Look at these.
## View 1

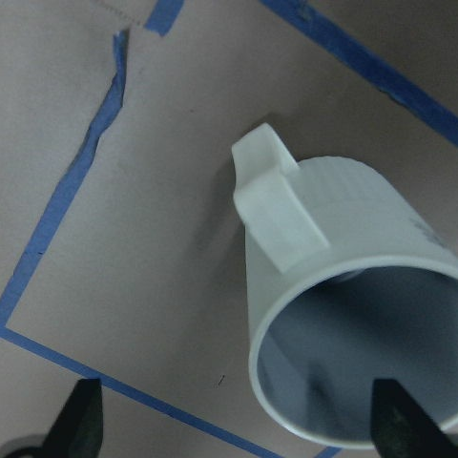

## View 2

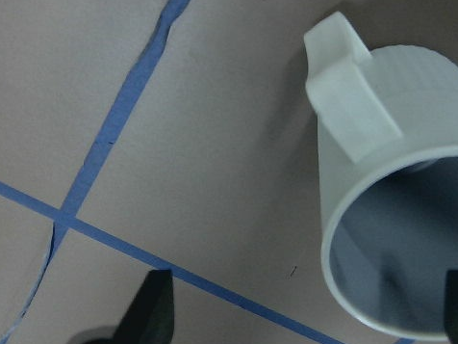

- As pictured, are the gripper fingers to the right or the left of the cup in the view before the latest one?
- Left.
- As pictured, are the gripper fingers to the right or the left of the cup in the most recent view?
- Left.
